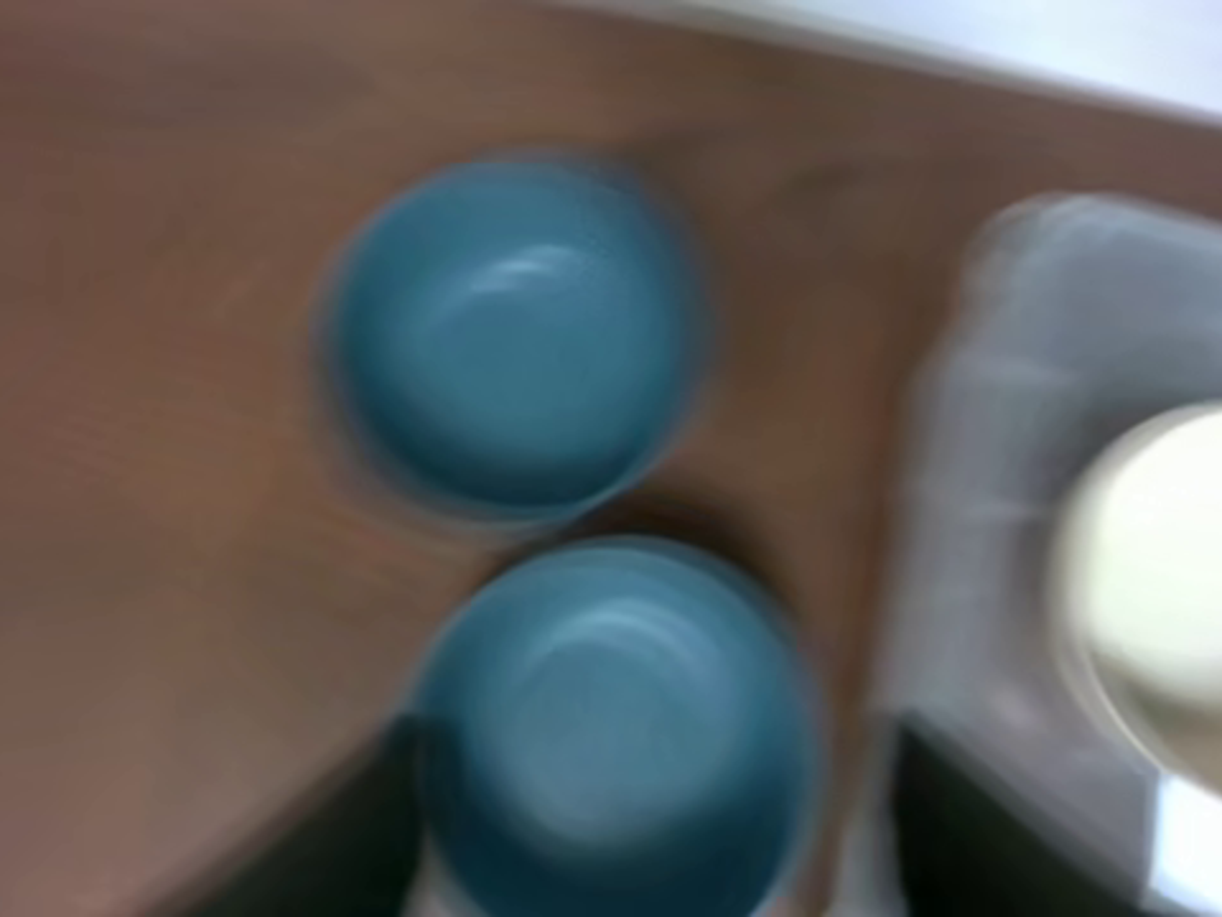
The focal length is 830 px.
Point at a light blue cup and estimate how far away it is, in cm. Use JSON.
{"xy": [614, 699], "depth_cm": 39.2}
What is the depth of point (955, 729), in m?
0.394
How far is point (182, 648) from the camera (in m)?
0.396
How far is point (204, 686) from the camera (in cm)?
39.3
